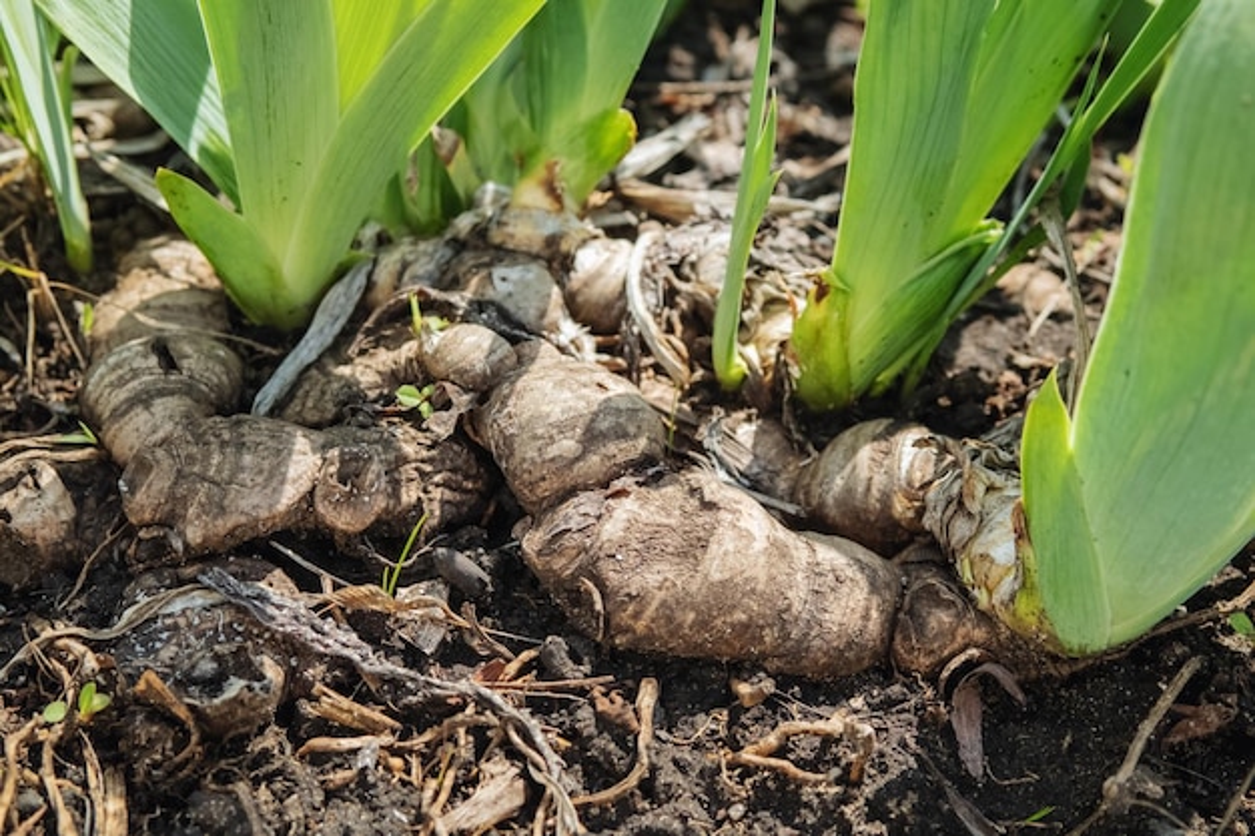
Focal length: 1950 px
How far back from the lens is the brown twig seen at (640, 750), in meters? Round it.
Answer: 0.47 meters.
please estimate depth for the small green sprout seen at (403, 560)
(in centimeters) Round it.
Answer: 51 centimeters.
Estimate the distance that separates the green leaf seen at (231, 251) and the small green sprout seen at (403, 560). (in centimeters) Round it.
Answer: 10 centimeters.
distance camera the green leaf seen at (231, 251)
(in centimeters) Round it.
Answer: 53 centimeters.
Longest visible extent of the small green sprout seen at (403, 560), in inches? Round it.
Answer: 1 inch.
